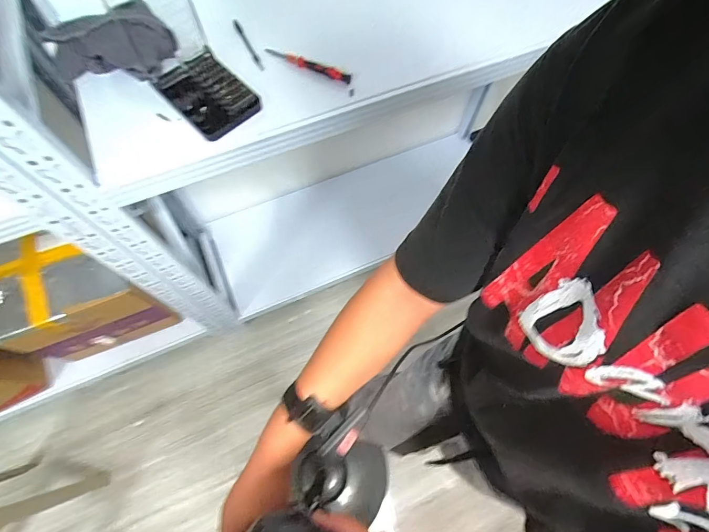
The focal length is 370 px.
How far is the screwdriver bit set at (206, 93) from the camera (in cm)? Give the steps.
Opposite edges: (177, 64), (240, 125)
Actual span ≈ 13.7 cm
Span in pixels = √((240 - 177)² + (125 - 64)²) = 88 px
Depth = focal length · actual span / span in pixels = 370 · 13.7 / 88 = 57.6 cm
